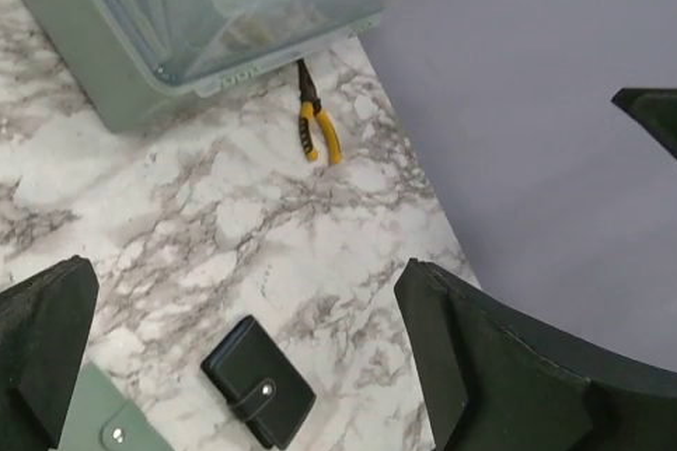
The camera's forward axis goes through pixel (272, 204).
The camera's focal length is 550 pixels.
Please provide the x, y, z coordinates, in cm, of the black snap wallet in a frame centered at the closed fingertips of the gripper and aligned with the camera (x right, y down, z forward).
0.4, 15.6, 34.8
